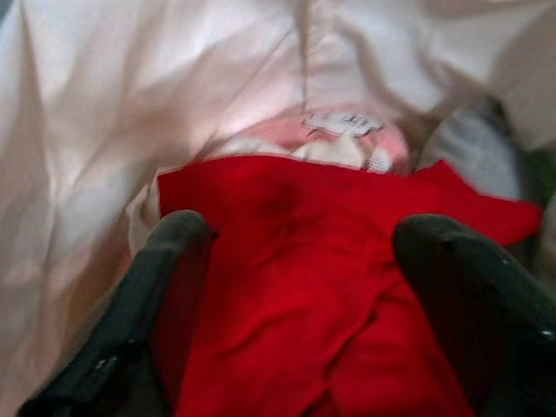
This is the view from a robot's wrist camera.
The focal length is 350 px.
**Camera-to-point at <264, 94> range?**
about 260 mm

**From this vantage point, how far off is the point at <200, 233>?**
about 91 mm

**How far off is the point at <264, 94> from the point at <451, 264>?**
about 213 mm

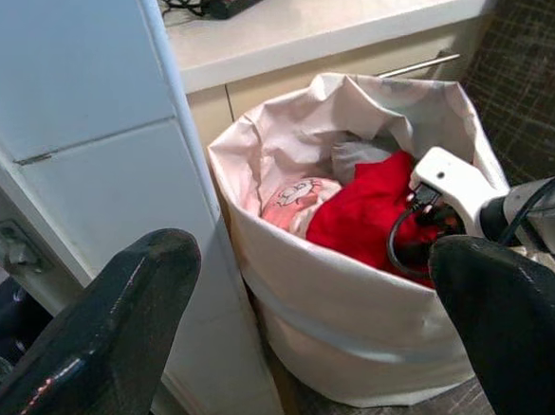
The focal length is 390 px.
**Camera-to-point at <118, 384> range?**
about 62 mm

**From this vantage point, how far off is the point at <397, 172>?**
about 497 mm

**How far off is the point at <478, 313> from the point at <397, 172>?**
about 436 mm

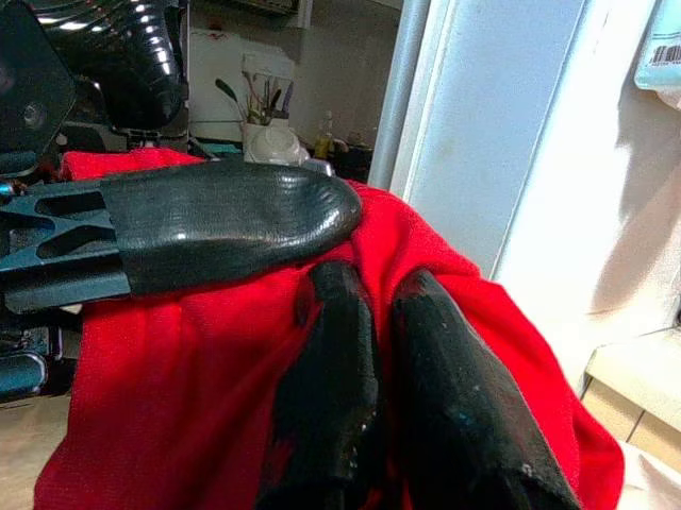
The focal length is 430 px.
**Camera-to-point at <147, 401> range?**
about 90 mm

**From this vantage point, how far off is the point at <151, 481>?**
about 81 mm

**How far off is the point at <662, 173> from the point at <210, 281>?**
about 443 mm

